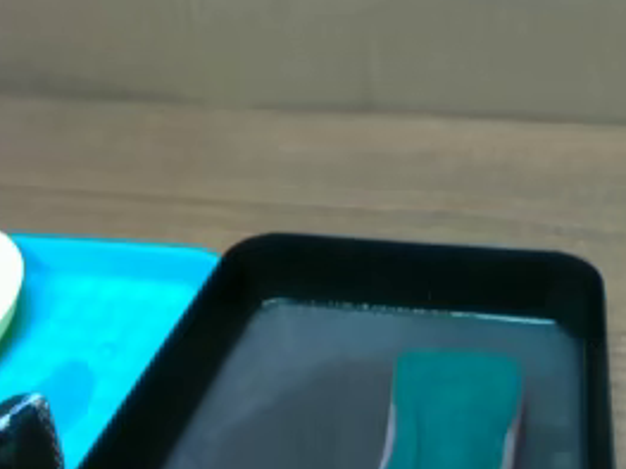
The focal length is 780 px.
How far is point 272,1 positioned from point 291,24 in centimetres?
2.4

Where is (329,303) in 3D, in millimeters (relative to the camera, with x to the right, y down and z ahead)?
(10, 36, 419)

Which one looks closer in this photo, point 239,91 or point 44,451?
point 44,451

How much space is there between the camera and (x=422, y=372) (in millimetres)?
328

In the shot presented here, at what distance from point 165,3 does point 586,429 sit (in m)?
0.492

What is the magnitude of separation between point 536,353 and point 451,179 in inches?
7.49

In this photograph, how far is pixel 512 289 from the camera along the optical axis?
38.3 cm

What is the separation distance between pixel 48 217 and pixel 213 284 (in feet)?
0.654

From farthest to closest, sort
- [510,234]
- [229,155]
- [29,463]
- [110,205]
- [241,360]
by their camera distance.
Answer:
[229,155] > [110,205] > [510,234] > [241,360] > [29,463]

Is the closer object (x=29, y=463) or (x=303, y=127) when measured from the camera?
(x=29, y=463)

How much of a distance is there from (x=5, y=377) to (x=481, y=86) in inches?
15.48

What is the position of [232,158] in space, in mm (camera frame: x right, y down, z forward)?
(-59, -58, 595)

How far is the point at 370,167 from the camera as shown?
0.562 meters

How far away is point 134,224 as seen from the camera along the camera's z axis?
52.2cm

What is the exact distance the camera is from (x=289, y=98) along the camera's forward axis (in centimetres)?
66.7

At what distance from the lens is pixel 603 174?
51.8 centimetres

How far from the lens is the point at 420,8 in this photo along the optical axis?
0.584 m

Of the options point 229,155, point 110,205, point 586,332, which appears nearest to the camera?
point 586,332

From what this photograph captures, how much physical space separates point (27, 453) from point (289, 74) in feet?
1.894

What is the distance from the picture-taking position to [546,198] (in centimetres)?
49.6

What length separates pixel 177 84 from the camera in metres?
0.695

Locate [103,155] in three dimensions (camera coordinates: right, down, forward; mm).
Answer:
(-158, -62, 619)

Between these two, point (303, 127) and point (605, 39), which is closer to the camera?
point (605, 39)
